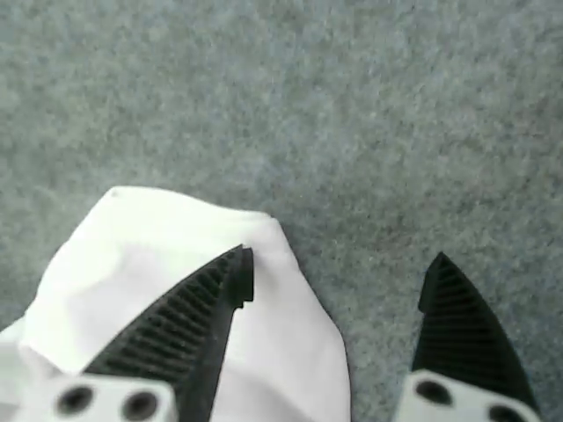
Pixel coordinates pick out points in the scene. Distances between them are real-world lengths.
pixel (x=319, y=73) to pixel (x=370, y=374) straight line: 0.108 metres
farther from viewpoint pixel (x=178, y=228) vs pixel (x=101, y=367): pixel (x=178, y=228)
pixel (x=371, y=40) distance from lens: 0.130 metres
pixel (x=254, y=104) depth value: 0.135 metres
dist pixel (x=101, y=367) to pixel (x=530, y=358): 0.140 metres
